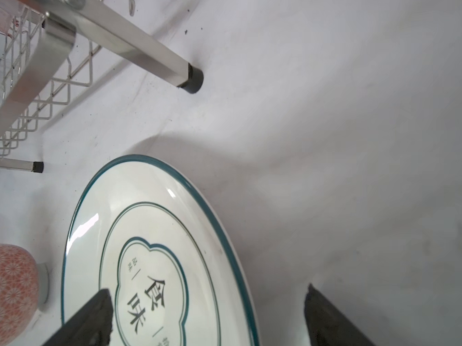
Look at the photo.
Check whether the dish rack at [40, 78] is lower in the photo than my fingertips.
No.

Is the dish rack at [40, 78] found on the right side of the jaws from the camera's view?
No.

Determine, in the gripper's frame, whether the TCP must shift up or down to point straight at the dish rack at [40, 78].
Up.

